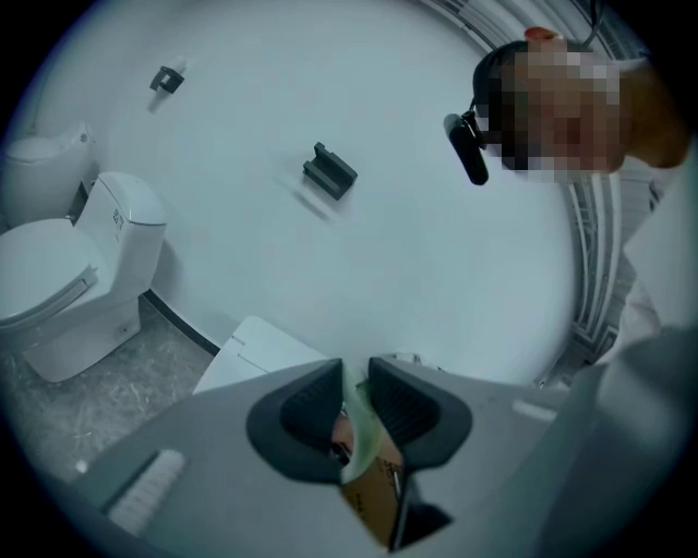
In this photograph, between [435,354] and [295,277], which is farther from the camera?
[435,354]

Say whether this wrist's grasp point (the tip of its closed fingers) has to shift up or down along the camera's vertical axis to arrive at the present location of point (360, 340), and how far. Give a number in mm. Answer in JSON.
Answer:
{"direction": "down", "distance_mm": 253}

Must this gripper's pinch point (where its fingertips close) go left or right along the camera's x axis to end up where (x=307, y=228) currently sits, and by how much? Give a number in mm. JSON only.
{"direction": "left", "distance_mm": 180}

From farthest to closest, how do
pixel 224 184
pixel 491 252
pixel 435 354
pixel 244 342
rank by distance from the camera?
pixel 435 354
pixel 491 252
pixel 224 184
pixel 244 342

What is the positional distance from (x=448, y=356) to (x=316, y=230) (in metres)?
1.04

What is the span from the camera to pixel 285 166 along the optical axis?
1.697 ft

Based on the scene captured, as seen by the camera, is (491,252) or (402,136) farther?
(491,252)

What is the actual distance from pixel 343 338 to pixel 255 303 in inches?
16.89

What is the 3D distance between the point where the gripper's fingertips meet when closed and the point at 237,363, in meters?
0.46

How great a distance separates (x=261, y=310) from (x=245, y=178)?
549 millimetres

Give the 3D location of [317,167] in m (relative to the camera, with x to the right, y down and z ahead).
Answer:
(-0.125, -0.401, 0.521)

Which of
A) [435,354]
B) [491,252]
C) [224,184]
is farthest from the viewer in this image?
[435,354]

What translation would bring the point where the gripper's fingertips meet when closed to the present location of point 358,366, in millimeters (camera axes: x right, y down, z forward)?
(23, 428, 710)

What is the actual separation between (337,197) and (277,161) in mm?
271

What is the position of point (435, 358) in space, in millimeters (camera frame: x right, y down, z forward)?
(504, 487, 873)

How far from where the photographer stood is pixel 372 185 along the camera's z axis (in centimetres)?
57.5

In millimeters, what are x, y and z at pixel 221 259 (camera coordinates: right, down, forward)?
(-546, -75, 579)

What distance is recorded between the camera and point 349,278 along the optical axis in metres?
0.67

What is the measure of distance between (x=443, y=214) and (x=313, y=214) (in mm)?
544

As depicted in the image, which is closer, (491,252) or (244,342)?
(244,342)

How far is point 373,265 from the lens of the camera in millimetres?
666

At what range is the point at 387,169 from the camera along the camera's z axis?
56.1 centimetres

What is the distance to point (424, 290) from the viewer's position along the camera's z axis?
72.7 cm

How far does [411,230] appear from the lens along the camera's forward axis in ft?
2.10

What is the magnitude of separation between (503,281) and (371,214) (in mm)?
896

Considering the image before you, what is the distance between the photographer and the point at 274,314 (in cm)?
67.6

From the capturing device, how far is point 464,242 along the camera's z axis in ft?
2.23
